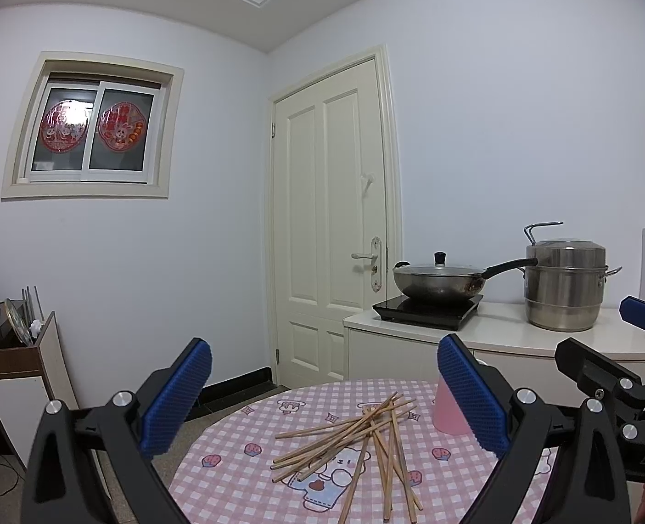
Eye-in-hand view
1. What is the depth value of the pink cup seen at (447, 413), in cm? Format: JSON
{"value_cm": 36.0}
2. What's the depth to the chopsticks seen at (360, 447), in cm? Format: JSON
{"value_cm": 35.4}
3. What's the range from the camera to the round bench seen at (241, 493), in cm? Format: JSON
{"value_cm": 25.1}
